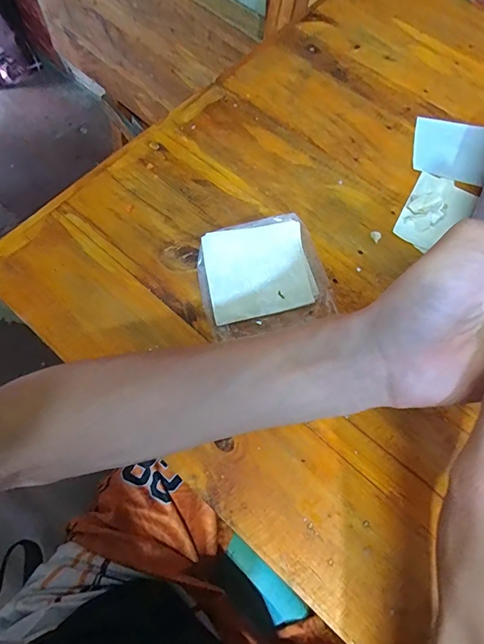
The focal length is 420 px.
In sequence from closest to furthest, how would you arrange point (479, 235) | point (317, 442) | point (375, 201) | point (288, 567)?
point (479, 235) < point (288, 567) < point (317, 442) < point (375, 201)

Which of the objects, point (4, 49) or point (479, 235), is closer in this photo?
point (479, 235)

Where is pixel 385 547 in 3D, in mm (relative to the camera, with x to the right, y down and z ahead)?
(96, 151, 283)

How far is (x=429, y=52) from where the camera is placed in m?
0.464

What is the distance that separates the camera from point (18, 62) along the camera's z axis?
139.1 cm

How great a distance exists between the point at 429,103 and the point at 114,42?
0.739 metres

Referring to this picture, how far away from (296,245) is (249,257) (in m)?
0.040

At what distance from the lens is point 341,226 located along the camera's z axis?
14.88 inches

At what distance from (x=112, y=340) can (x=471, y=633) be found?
0.280 metres

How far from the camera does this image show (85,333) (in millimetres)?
333

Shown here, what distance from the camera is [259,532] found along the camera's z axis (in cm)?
28.6

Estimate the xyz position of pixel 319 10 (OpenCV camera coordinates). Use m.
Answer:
(0.090, -0.362, 0.489)

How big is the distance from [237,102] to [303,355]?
1.045 ft

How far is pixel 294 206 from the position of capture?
38.5 centimetres

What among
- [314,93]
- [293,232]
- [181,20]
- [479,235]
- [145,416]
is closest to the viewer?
[479,235]

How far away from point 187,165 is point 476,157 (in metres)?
0.278

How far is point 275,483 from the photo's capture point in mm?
298

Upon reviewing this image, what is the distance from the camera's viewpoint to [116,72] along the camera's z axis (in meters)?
0.919

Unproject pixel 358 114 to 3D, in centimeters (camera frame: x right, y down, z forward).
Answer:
(11.8, -21.0, 42.6)

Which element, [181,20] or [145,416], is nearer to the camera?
[145,416]

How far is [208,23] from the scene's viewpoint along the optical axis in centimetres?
67.1

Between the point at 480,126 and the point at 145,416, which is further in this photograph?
the point at 480,126

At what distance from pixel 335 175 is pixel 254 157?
7.8cm
